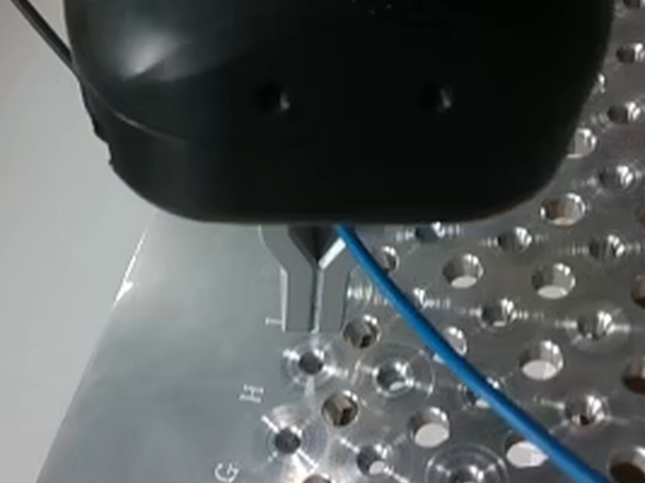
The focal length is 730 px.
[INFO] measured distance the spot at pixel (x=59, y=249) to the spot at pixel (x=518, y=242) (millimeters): 1009
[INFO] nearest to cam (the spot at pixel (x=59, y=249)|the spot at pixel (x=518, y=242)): spot at pixel (x=518, y=242)
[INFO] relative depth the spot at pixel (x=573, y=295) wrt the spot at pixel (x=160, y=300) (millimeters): -27
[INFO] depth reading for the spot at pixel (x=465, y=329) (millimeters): 174
